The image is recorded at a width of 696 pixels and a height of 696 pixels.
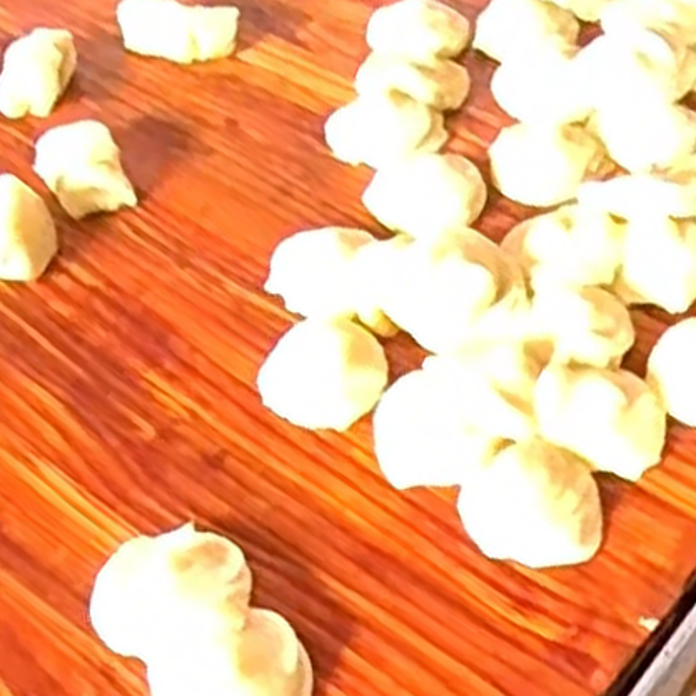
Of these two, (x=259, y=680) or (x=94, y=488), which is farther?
(x=94, y=488)

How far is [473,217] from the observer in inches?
36.10

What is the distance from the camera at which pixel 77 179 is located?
91.8 centimetres

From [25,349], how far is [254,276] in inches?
6.51

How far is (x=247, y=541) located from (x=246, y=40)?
0.508 metres

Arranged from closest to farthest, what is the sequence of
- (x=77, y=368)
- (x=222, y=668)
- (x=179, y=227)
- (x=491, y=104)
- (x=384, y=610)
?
1. (x=222, y=668)
2. (x=384, y=610)
3. (x=77, y=368)
4. (x=179, y=227)
5. (x=491, y=104)

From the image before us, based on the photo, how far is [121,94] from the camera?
3.426 ft

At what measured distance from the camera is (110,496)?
76.8cm

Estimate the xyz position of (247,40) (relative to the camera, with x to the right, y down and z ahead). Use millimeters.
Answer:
(-85, -262, 1079)

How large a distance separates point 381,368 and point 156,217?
23.1 cm

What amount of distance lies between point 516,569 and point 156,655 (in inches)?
8.31

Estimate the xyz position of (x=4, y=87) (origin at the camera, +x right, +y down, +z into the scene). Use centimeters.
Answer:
(-28.0, -21.2, 102.9)

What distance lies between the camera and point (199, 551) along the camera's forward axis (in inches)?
28.14

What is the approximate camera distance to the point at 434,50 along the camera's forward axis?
3.297ft

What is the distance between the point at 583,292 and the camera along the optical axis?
827 mm

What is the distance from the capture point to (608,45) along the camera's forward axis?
3.287 ft

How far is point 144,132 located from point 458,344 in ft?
1.112

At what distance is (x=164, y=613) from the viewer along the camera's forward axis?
0.665 m

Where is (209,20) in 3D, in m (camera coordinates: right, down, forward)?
(-0.116, -0.274, 1.060)

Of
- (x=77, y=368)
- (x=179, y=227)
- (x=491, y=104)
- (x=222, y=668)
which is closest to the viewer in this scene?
(x=222, y=668)

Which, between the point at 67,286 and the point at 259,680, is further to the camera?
the point at 67,286

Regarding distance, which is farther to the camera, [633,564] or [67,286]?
[67,286]

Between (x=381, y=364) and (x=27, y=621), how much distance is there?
0.264 m
